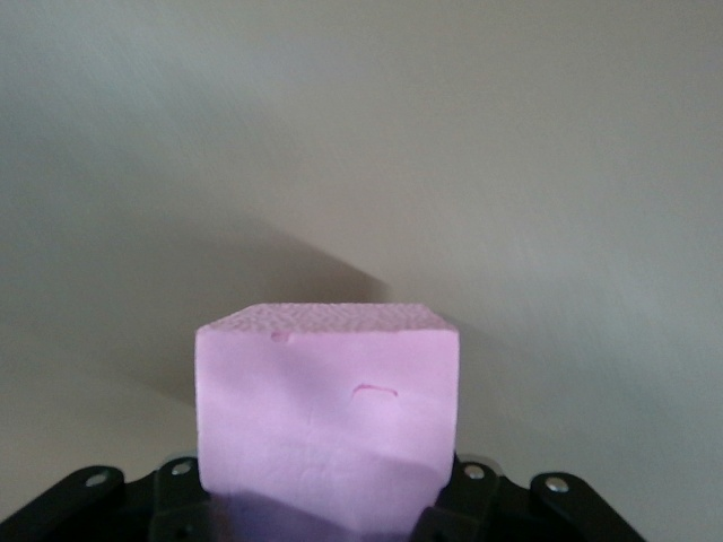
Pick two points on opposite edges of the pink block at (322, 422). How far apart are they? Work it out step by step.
Physical size ≈ 6.0 cm
Edge pixels: (198, 422), (454, 422)
Apparent size = 454 - 198 = 256 px
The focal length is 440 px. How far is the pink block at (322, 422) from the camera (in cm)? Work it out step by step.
Distance = focal length × physical size / apparent size = 440 × 6.0 / 256 = 10.3 cm
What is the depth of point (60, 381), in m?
0.180
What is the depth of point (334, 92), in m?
0.167
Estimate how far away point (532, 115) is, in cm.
17.2
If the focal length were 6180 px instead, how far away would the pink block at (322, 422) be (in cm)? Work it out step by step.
Distance = focal length × physical size / apparent size = 6180 × 6.0 / 256 = 144.8 cm
